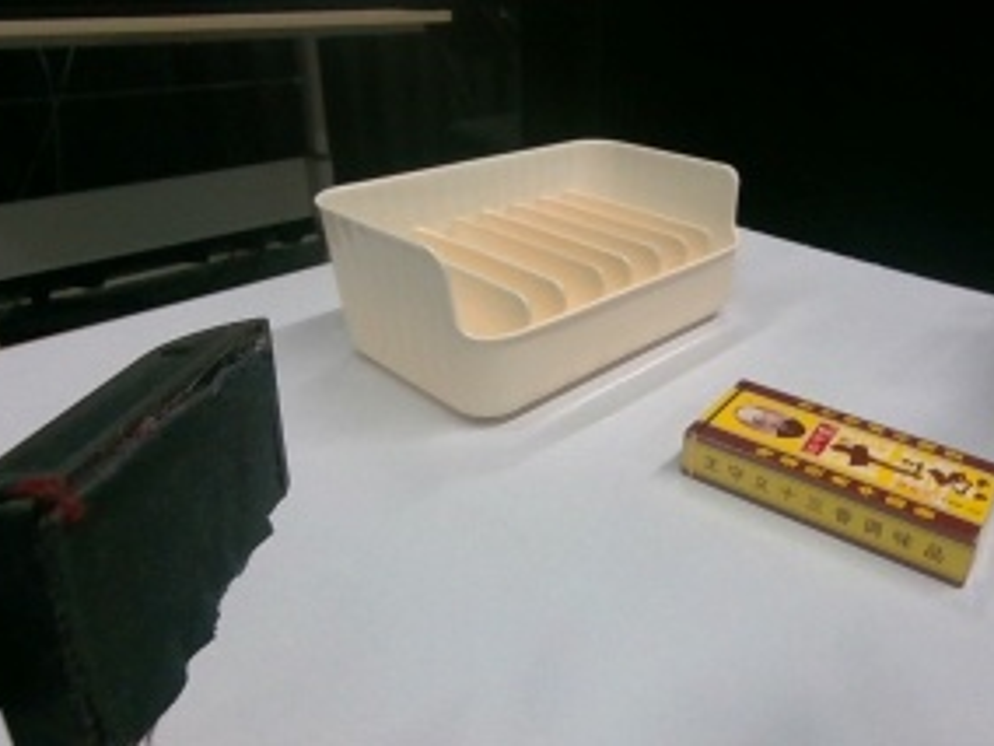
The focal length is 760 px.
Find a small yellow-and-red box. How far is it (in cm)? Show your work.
Location: (845, 478)
Edges: (693, 421), (986, 528)
Size in the image = sqrt((986 - 693)**2 + (528 - 421)**2) = 312 px
Physical size ~ 12.0 cm
Distance from the camera = focal length * physical size / size in the image = 760 * 12.0 / 312 = 29.2 cm
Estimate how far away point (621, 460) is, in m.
0.35
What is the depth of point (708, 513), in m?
0.32
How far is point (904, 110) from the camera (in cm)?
109.8
